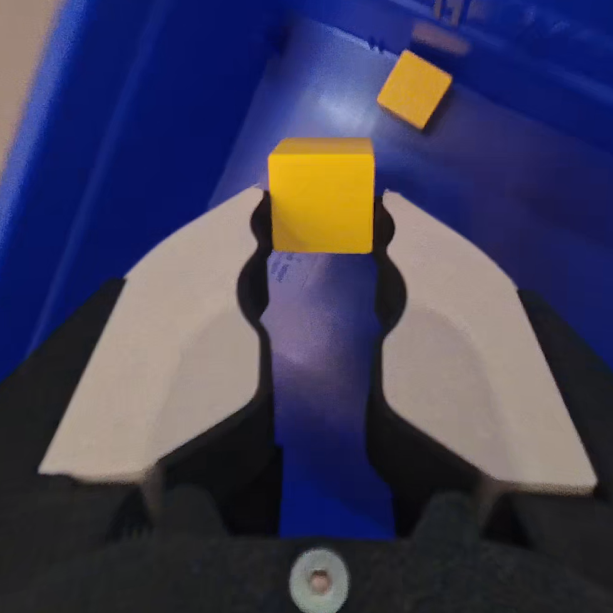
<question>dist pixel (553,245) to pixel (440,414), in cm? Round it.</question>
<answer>15 centimeters</answer>
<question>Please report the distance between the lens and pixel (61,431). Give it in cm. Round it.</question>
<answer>7 centimeters</answer>
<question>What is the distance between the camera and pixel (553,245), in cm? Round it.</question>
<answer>19 centimeters</answer>
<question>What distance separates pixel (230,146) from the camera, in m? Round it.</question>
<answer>0.21 meters</answer>
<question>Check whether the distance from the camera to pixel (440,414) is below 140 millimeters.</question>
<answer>Yes</answer>
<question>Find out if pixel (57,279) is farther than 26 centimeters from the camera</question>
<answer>No</answer>
